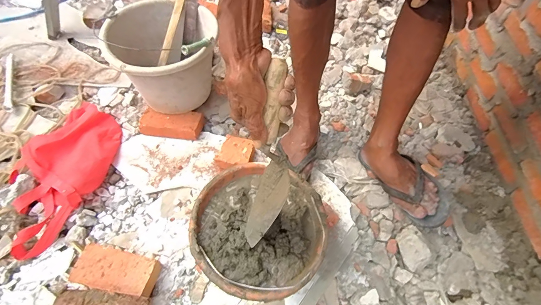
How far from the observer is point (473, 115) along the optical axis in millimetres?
883

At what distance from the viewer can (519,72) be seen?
720 mm

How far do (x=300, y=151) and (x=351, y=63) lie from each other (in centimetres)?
49.7

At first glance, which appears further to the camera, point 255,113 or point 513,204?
point 513,204

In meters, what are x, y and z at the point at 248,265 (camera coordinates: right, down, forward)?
(-0.036, 0.187, 0.496)

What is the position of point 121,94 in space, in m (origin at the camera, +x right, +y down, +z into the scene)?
(-0.465, -0.180, 0.940)

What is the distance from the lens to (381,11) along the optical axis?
1226 millimetres

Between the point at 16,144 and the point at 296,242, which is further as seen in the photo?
the point at 16,144

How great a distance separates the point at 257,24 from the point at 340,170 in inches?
19.75

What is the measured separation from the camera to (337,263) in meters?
0.650

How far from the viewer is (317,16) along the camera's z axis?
0.560 metres

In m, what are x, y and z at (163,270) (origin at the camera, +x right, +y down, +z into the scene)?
(-0.232, 0.254, 0.648)

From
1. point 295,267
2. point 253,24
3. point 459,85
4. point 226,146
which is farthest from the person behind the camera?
point 459,85

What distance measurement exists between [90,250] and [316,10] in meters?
0.662

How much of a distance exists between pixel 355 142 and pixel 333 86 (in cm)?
22.1

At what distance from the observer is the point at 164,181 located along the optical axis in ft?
2.502

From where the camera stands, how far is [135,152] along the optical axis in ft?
2.658

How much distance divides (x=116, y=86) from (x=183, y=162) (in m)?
0.382

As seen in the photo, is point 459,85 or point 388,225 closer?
point 388,225

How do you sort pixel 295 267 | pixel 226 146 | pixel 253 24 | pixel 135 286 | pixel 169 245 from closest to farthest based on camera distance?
pixel 253 24, pixel 295 267, pixel 135 286, pixel 169 245, pixel 226 146

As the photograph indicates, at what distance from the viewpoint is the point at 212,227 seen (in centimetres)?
54.5

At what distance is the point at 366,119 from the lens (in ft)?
2.983

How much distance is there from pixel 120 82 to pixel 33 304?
2.073ft
